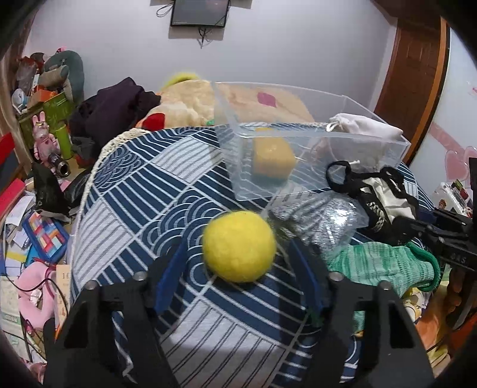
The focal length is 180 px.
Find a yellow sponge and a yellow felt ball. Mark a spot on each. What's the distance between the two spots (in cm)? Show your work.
Yellow sponge: at (273, 158), depth ~ 14.2 cm
Yellow felt ball: at (238, 246), depth ~ 10.2 cm
Difference in the image plane ~ 6.4 cm
Depth difference = 14.2 - 10.2 = 4.0 cm
Distance = sqrt(difference in the image plane**2 + depth difference**2) = sqrt(6.4**2 + 4.0**2) = 7.5 cm
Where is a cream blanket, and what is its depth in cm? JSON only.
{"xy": [185, 101], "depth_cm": 59.5}
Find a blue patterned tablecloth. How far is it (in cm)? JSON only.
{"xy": [131, 185], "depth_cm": 17.7}
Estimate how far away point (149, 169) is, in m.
0.20
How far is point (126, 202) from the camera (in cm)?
16.1
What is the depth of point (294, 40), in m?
1.11
